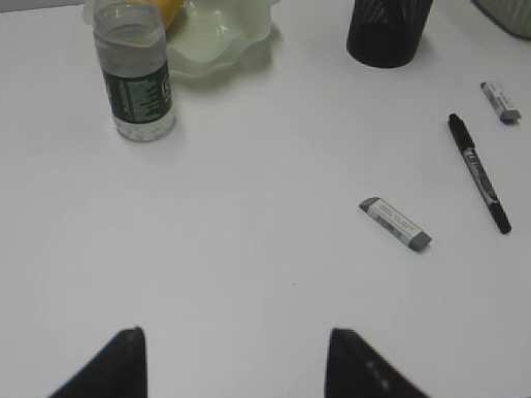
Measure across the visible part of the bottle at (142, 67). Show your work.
Physical span ≈ 5.6 cm
Edges: (102, 73), (167, 65)
Span in pixels = √((167 − 102)² + (73 − 65)²) = 65 px
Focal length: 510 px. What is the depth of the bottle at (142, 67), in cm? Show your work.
Distance = focal length × physical span ÷ span in pixels = 510 × 5.6 ÷ 65 = 43.9 cm
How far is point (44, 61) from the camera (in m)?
0.571
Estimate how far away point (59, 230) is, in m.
0.429
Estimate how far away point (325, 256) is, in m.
0.412
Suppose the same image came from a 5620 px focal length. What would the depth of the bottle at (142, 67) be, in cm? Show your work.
Distance = focal length × physical span ÷ span in pixels = 5620 × 5.6 ÷ 65 = 484.2 cm
